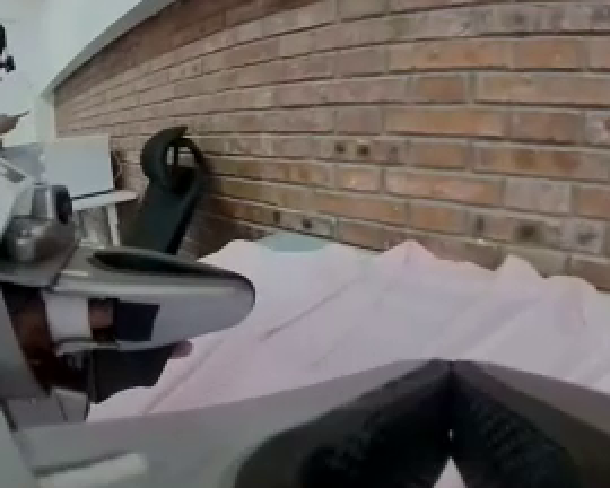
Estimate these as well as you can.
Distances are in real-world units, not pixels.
So how far is point (x=457, y=25) from point (x=202, y=299)? -> 555 millimetres.
From the camera, how far is point (x=166, y=269)? -> 207 millimetres.
How far are point (x=269, y=240) and point (x=227, y=398) from each other? -> 516 millimetres.
How far into the scene is point (x=202, y=299), counting from the camera? -> 192 millimetres.
Distance of point (x=227, y=398) from the lens? -> 349 millimetres.
How far is it from point (x=563, y=398) over to point (x=500, y=247)? -> 519 millimetres.
How much more distant from the viewpoint is point (x=269, y=240) than point (x=563, y=398)? -> 774 millimetres.
How far from the camera would you say point (x=457, y=25) is? -> 459 millimetres.
